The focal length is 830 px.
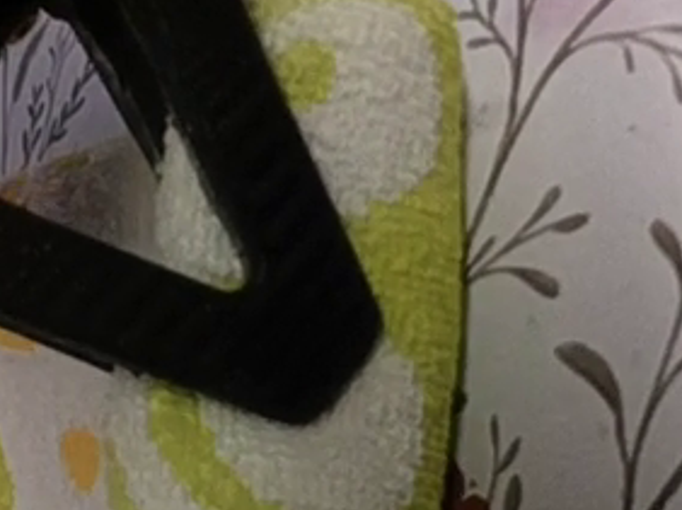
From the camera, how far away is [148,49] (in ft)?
0.27

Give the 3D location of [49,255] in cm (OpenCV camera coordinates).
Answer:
(-2.7, 0.0, 7.3)

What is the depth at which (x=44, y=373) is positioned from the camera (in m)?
0.14

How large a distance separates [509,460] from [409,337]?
0.065ft

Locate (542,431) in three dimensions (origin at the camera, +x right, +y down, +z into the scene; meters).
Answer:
(0.024, 0.020, 0.093)

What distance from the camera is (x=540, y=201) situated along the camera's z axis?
3.97 inches

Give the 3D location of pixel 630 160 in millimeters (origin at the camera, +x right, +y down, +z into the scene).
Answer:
(34, -12, 94)

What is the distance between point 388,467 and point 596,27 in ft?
0.20

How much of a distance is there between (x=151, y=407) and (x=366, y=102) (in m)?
0.04

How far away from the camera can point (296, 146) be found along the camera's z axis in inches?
3.37

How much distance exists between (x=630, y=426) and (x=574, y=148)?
0.04 metres

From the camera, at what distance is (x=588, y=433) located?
0.09 meters

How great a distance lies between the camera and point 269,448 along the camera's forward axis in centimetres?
8.5

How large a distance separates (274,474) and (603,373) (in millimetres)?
38

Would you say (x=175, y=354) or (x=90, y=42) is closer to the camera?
(x=175, y=354)

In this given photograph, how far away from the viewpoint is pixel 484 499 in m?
0.10

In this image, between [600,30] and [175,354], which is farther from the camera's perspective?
[600,30]

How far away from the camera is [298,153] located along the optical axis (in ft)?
0.28

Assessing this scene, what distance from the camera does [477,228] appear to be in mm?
106
